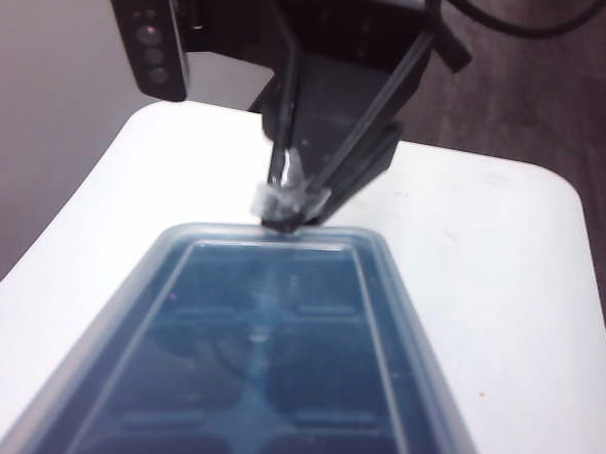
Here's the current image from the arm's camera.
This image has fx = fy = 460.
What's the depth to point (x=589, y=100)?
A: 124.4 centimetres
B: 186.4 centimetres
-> B
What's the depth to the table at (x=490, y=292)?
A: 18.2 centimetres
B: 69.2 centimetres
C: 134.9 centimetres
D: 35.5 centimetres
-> D
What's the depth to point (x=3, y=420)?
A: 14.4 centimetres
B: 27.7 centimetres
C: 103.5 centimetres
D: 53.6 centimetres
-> B
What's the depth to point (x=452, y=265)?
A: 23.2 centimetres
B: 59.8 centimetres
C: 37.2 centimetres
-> C
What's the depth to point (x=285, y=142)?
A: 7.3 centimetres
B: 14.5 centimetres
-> B
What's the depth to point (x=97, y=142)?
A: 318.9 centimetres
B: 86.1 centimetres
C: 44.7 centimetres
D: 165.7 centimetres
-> B
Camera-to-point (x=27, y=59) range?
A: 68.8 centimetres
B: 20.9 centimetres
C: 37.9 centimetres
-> A
